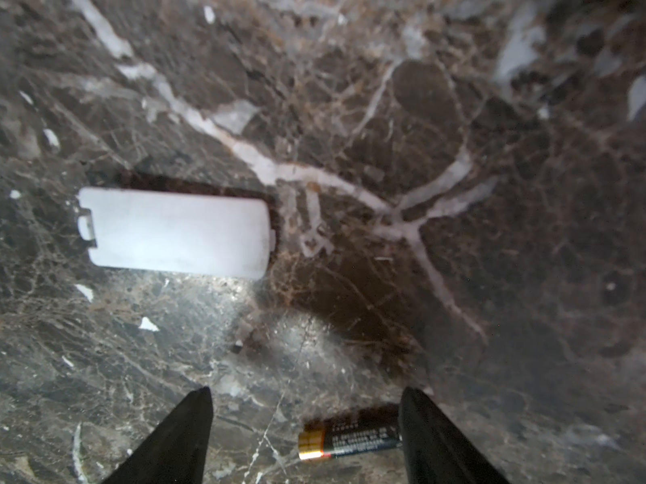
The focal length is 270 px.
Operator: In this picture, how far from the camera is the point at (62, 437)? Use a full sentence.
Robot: Seen from the camera, the point at (62, 437) lies at a depth of 12.9 centimeters.
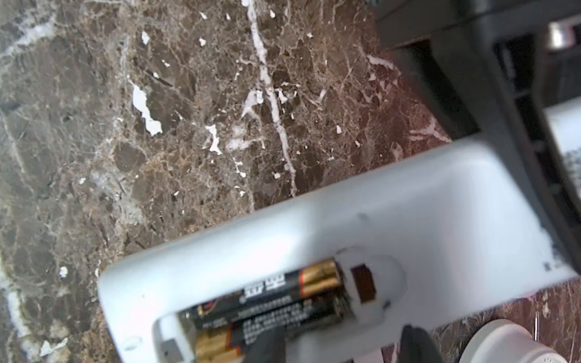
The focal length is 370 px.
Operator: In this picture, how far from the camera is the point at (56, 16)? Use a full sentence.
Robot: Seen from the camera, the point at (56, 16) lies at a depth of 22.3 centimeters.
